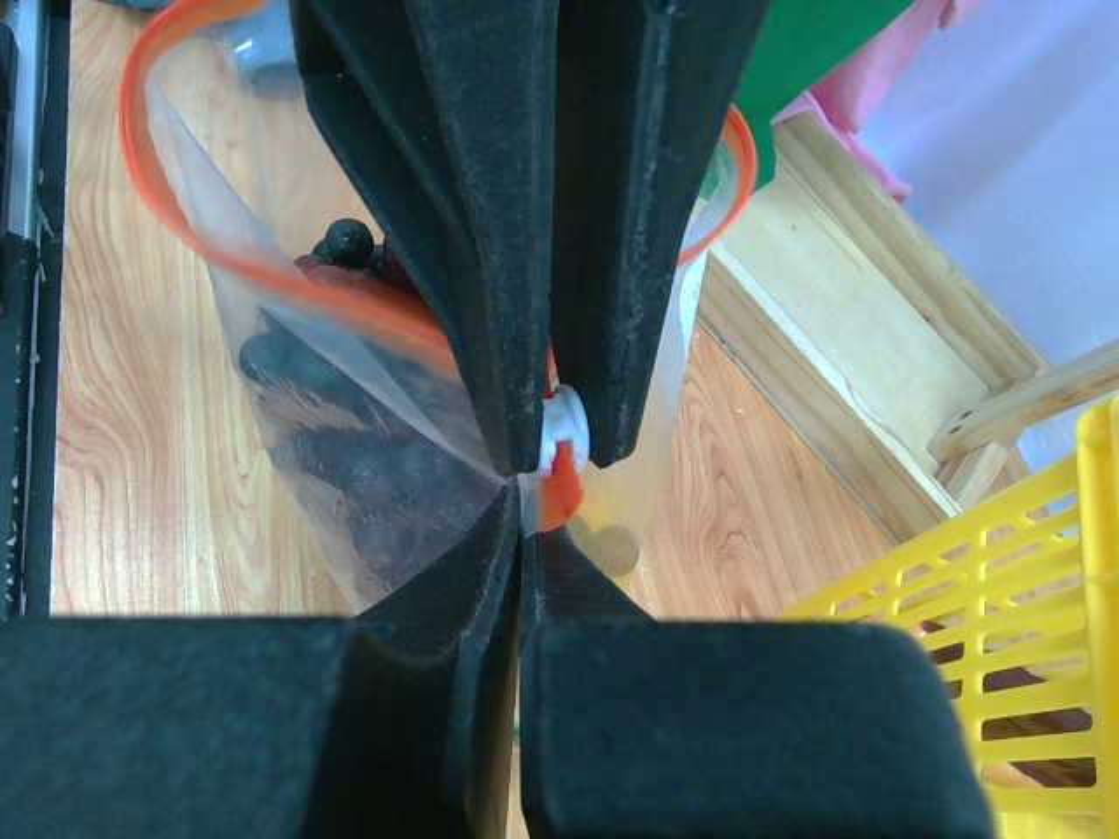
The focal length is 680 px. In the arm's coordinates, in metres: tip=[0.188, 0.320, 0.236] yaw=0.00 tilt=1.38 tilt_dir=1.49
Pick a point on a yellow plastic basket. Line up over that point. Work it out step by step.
Yellow plastic basket: pixel (1007, 589)
Spot straight below the gripper: (524, 504)
Offset right in the picture ~ 0.205 m
Offset up in the picture ~ 0.009 m, after correcting for the viewing angle (in raw pixels, the point is below the landing spot)
Picture right, in the arm's axes = (cos(yaw), sin(yaw)) = (cos(0.00), sin(0.00)) = (1.000, 0.000)
Picture up, in the arm's axes = (-sin(yaw), cos(yaw)) = (0.000, 1.000)
Move = offset right * picture right + offset up * picture up = 0.205 * (1.000, 0.000) + 0.009 * (0.000, 1.000) = (0.205, 0.009) m
Goal = tip + move = (0.188, 0.320) + (0.205, 0.009) = (0.393, 0.329) m
Length of the move = sqrt(0.205**2 + 0.009**2) = 0.205 m
Lined up to begin with (within 0.02 m)? 0.205 >= 0.02, so no
